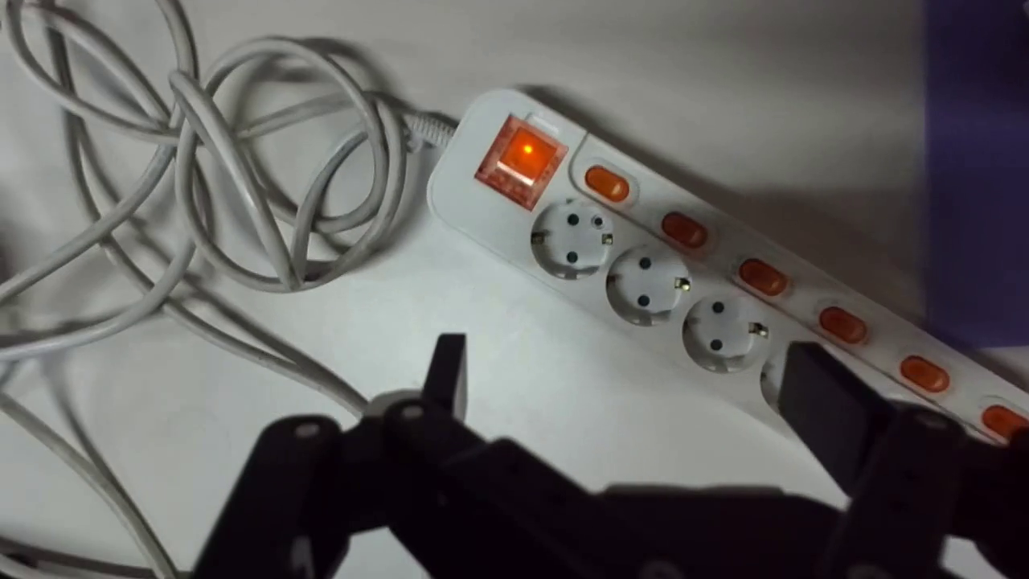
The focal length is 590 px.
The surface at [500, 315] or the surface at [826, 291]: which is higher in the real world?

The surface at [826, 291]

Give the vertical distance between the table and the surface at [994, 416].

1.6 inches

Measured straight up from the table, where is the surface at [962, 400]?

1.5 inches

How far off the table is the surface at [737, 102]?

0.0 inches

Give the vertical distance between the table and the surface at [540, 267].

1.7 inches

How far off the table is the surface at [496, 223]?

1.6 inches

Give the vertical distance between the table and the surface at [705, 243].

1.5 inches

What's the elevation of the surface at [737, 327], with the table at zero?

1.1 inches

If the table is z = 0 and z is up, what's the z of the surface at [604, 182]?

1.5 inches

